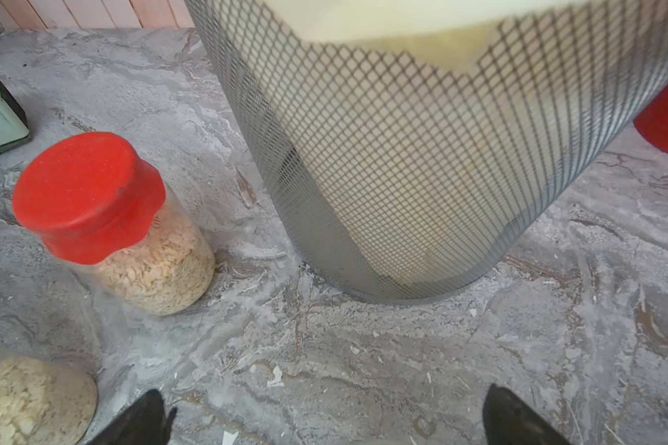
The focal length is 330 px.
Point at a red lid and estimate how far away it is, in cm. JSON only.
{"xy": [87, 194], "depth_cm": 17.6}
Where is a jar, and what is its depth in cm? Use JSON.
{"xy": [107, 216], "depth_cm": 17.4}
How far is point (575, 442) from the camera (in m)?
0.21
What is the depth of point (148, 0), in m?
0.51
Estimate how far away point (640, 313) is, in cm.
24.9
